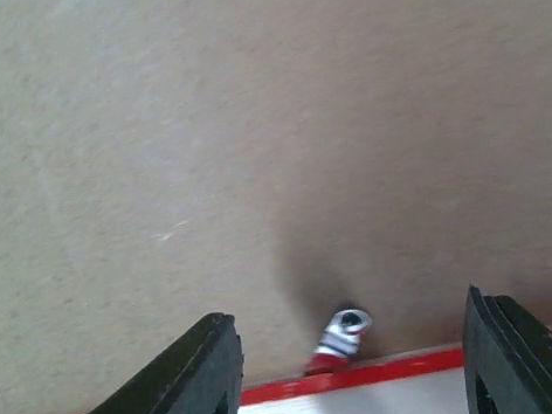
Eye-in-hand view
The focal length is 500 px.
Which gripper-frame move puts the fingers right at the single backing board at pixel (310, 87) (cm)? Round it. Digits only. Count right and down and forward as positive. [-1, -4, +4]
